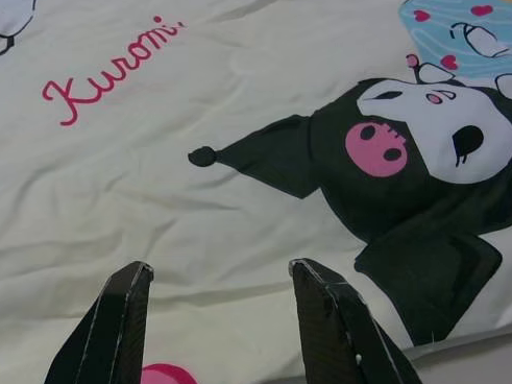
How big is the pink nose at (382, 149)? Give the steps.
True size ≈ 3.6 cm
Endpoints: (346, 149), (406, 149)
Size in pixels = 406 − 346 = 60 px
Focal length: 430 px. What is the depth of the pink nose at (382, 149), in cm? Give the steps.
Distance = focal length × true size / size in pixels = 430 × 3.6 / 60 = 25.8 cm
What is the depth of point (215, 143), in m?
0.265
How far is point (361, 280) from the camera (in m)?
0.228
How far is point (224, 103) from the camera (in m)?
0.289
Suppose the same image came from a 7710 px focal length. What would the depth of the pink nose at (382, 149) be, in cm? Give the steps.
Distance = focal length × true size / size in pixels = 7710 × 3.6 / 60 = 462.6 cm
